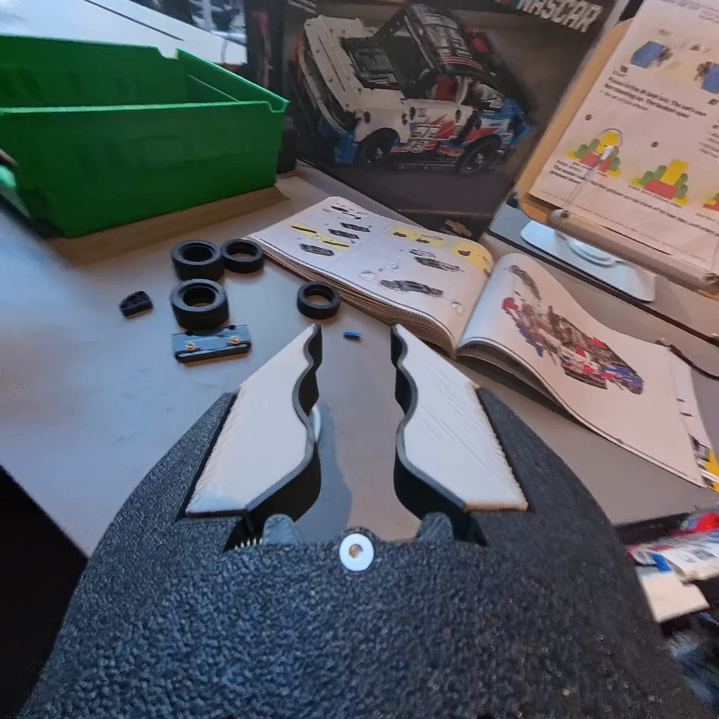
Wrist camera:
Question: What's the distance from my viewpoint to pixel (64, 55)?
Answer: Around 34.3 cm.

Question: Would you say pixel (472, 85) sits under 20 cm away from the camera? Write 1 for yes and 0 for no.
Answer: 0

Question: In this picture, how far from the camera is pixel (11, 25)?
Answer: Around 43.4 cm.

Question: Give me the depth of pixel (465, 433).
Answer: Around 8.0 cm.

